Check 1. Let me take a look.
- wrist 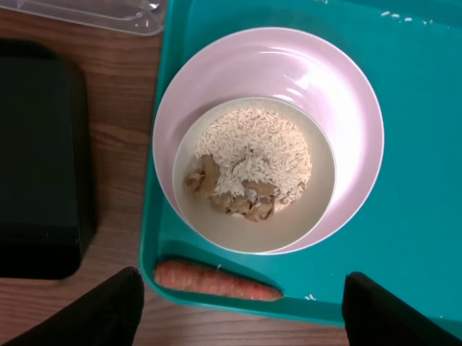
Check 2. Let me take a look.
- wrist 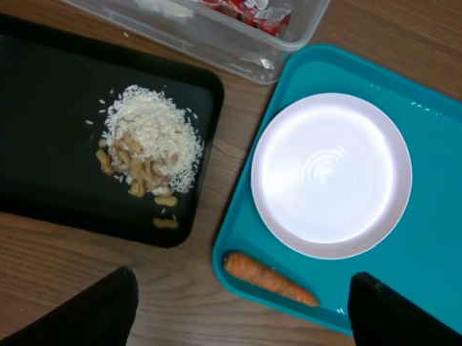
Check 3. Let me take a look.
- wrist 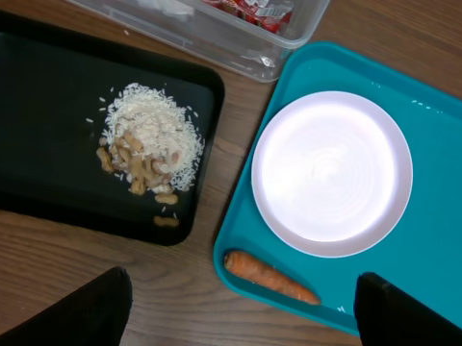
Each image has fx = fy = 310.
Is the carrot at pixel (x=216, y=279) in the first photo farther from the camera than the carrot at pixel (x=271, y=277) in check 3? no
